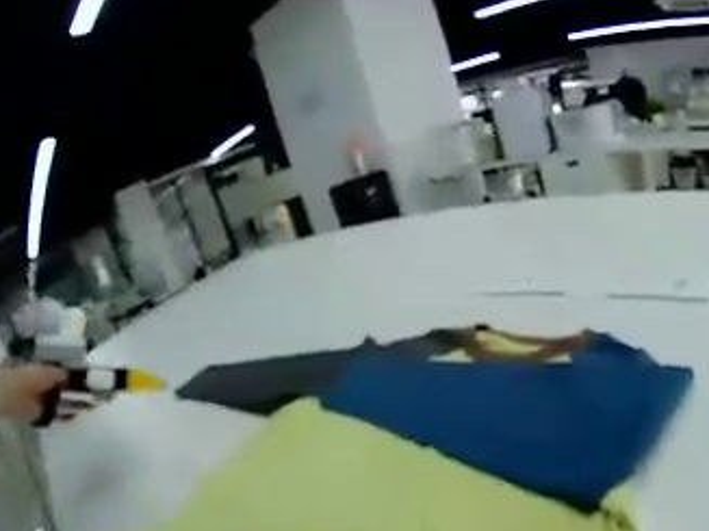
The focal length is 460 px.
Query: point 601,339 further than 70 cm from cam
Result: no
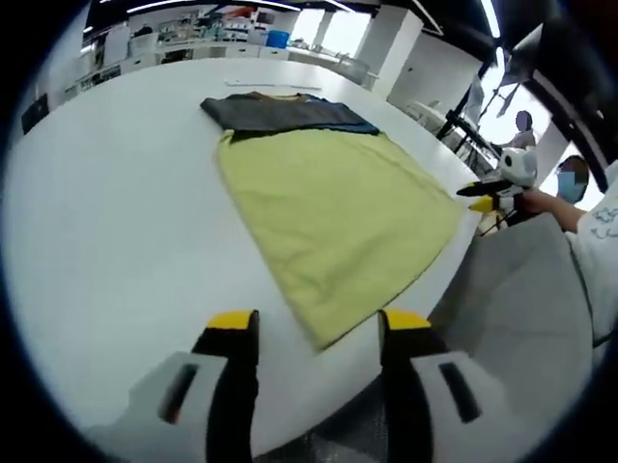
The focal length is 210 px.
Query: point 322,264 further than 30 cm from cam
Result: no
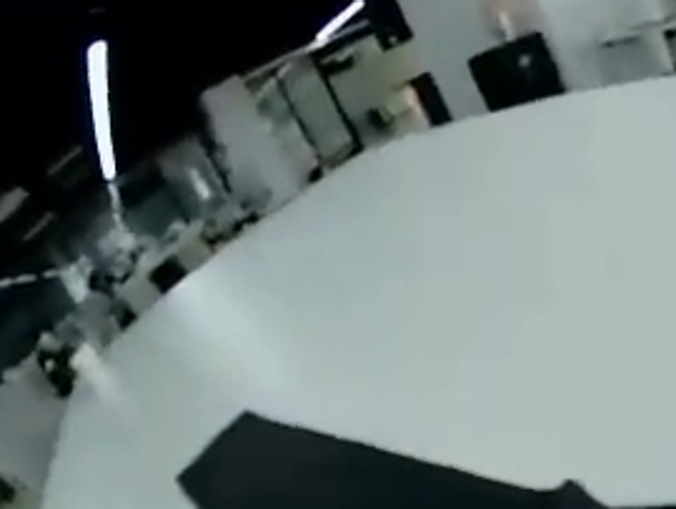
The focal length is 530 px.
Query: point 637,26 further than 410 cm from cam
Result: no
